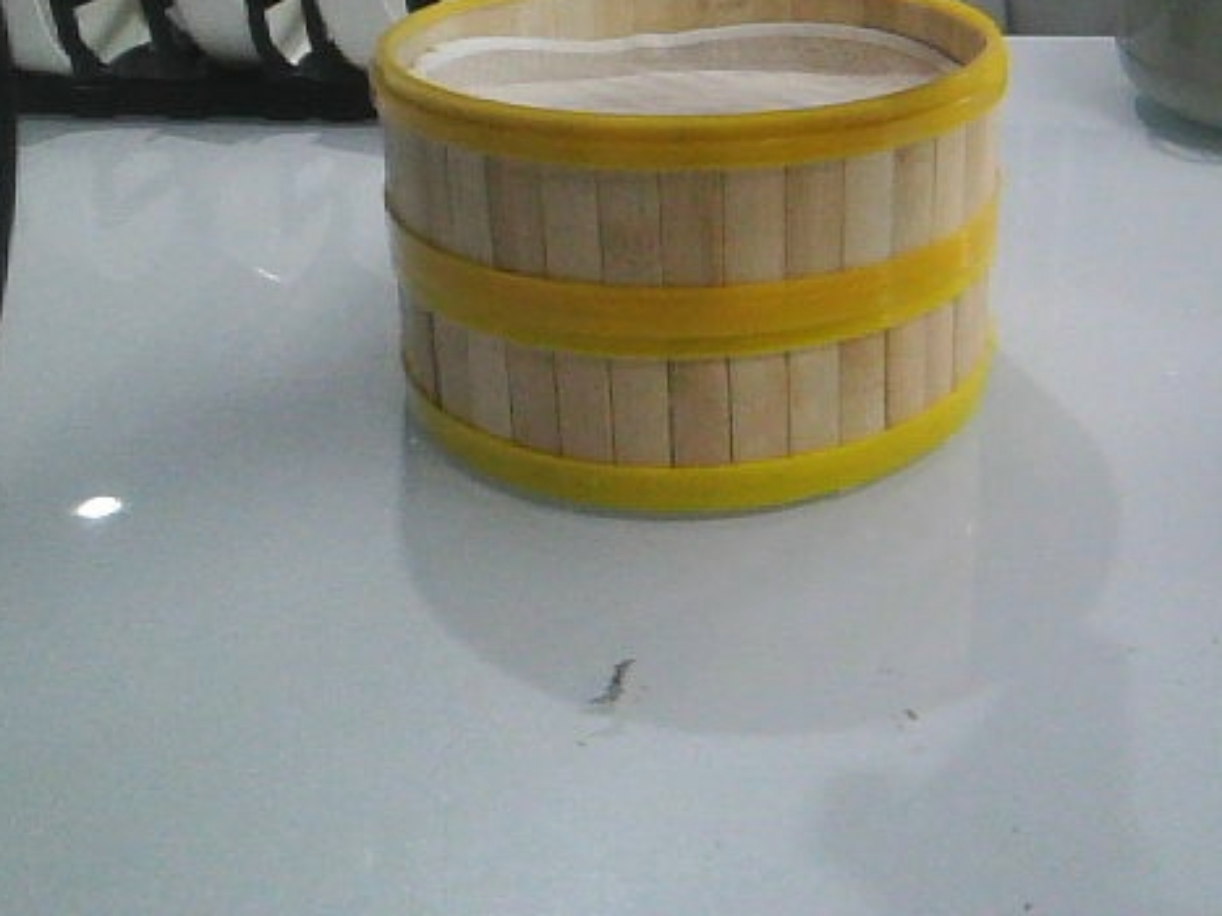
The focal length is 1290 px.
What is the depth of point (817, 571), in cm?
38.2
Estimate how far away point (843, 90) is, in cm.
52.7
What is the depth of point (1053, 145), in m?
0.74
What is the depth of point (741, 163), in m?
0.36
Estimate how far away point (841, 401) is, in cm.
40.0
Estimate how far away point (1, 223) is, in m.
0.64
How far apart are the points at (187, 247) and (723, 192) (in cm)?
36.5
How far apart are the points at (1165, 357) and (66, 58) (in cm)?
64.9
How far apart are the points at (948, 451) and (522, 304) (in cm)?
15.4
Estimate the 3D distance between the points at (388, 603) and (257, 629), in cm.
3.5
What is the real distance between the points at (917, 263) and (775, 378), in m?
0.06
